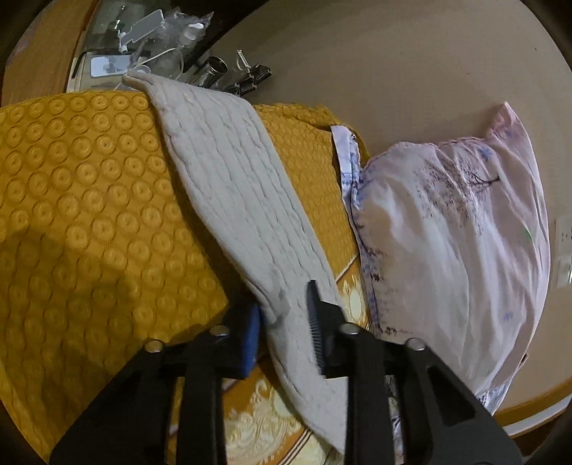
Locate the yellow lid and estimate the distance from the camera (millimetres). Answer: I'd need a view that shows the yellow lid, and this one doesn't.
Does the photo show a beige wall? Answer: yes
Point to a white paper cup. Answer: No white paper cup in view, so I can't say.
